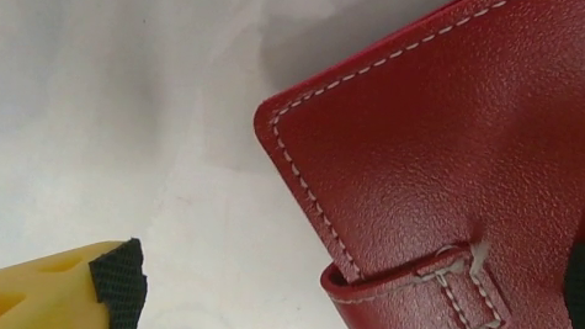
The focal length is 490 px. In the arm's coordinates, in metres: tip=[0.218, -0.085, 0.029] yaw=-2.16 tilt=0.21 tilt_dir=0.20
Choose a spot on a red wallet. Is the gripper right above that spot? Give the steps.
Red wallet: pixel (511, 132)
Where the gripper would land: (357, 258)
Offset right in the image ≈ 0.027 m
Offset up in the image ≈ 0.028 m
Image right, in the arm's axes = (cos(yaw), sin(yaw)) = (cos(-2.16), sin(-2.16)) = (-0.556, -0.831)
Image up, in the arm's axes = (-sin(yaw), cos(yaw)) = (0.831, -0.556)
Move = offset right * image right + offset up * image up = 0.027 * (-0.556, -0.831) + 0.028 * (0.831, -0.556) = (0.008, -0.038) m
Goal = tip + move = (0.218, -0.085) + (0.008, -0.038) = (0.226, -0.123) m
Distance to move = sqrt(0.008^2 + (-0.038)^2) = 0.039 m
Lined up (within 0.02 m)? 0.039 >= 0.02, so no
